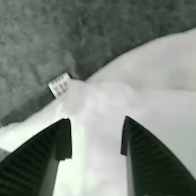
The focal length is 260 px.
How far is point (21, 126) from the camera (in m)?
0.168
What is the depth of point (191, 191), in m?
0.082
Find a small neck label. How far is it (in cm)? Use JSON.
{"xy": [59, 85], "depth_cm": 15.9}
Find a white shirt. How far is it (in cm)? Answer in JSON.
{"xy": [180, 95], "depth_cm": 16.2}
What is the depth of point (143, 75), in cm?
15.7
